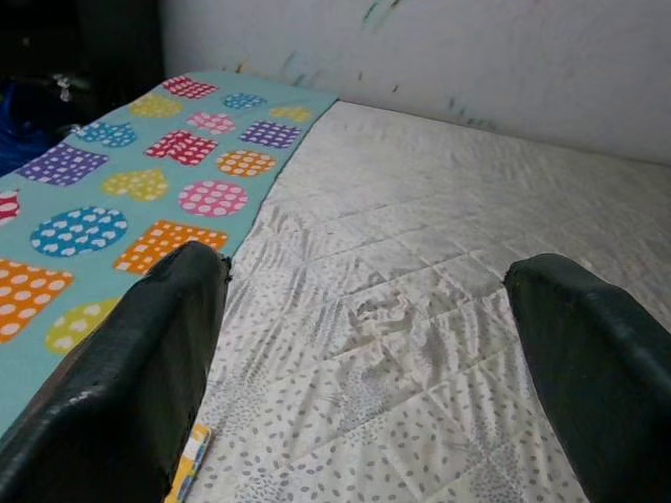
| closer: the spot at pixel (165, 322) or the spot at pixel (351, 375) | spot at pixel (165, 322) |
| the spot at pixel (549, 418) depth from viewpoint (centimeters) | 8.7 |
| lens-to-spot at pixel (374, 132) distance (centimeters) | 119.6 |
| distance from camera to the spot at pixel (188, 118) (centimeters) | 106.8 |
